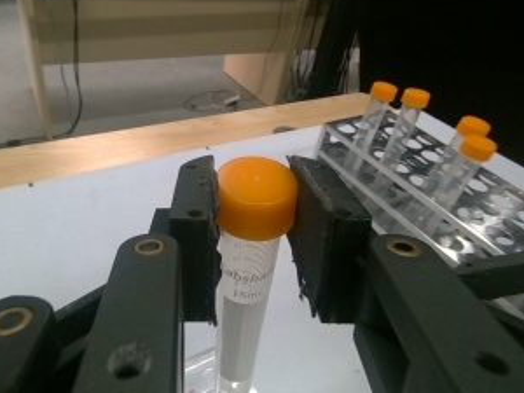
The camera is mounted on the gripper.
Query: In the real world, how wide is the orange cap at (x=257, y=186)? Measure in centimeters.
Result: 1.7
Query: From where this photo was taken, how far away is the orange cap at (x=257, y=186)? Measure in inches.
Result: 3.4
